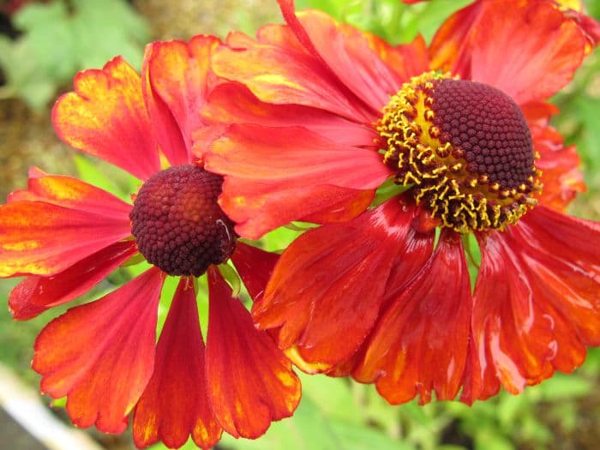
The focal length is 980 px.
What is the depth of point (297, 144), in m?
0.109
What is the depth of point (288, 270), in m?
0.105
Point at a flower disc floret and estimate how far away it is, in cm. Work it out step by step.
Pixel: (461, 151)
Edge pixels: (399, 91), (523, 214)
Span in pixels = sqrt((523 - 399)^2 + (214 - 91)^2) = 175 px
True span: about 2.1 cm
Distance from the camera = focal length * true span / span in pixels = 980 * 2.1 / 175 = 11.8 cm
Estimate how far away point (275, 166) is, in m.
0.105
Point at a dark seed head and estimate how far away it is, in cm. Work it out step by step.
Pixel: (182, 221)
Edge pixels: (166, 169), (199, 275)
Span in pixels = sqrt((199 - 166)^2 + (275 - 169)^2) = 111 px
True span: about 1.3 cm
Distance from the camera = focal length * true span / span in pixels = 980 * 1.3 / 111 = 11.5 cm
